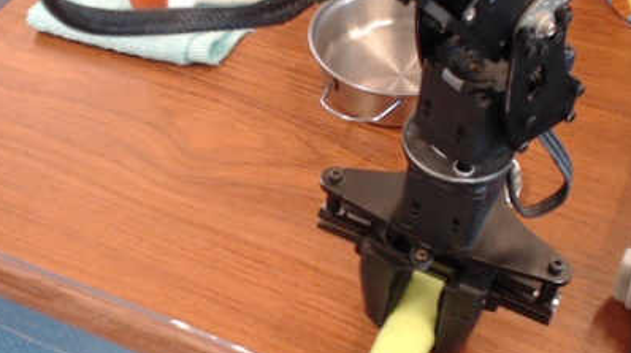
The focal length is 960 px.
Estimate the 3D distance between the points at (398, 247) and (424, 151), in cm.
6.4
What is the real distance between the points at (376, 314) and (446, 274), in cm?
4.1
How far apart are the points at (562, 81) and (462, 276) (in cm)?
9.8
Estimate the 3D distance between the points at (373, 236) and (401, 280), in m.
0.034
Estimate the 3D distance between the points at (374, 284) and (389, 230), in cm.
2.5
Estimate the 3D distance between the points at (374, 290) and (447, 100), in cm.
10.8
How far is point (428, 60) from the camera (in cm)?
30.9
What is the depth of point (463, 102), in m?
0.304
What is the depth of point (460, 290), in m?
0.362
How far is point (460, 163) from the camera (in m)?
0.319
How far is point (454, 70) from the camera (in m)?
0.303
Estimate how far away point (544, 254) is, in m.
0.357
